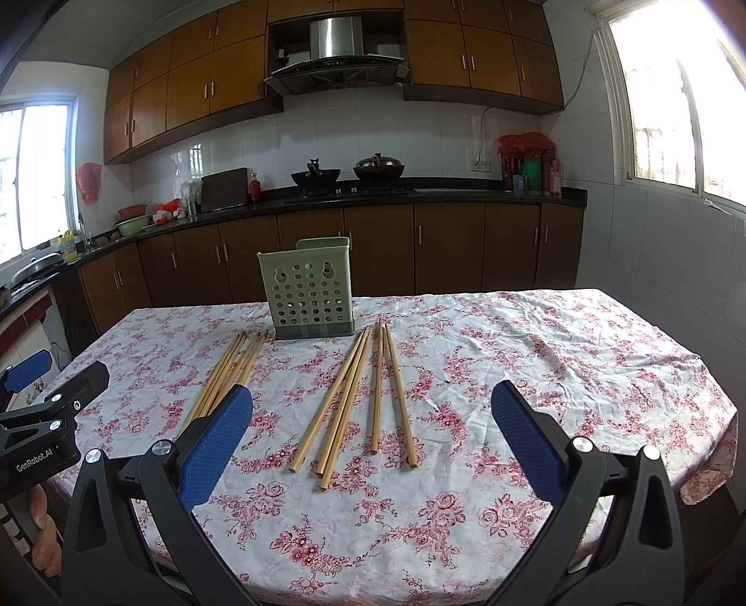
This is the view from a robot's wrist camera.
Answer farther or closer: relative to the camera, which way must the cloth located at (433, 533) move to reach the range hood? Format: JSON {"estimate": "farther"}
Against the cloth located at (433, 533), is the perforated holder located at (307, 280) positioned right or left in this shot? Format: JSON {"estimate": "left"}
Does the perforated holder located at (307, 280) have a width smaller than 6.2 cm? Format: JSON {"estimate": false}
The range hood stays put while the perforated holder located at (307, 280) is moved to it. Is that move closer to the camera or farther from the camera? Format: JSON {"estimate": "farther"}
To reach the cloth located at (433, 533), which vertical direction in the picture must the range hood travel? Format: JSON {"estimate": "down"}
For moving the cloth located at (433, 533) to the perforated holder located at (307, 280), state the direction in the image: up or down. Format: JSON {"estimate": "up"}
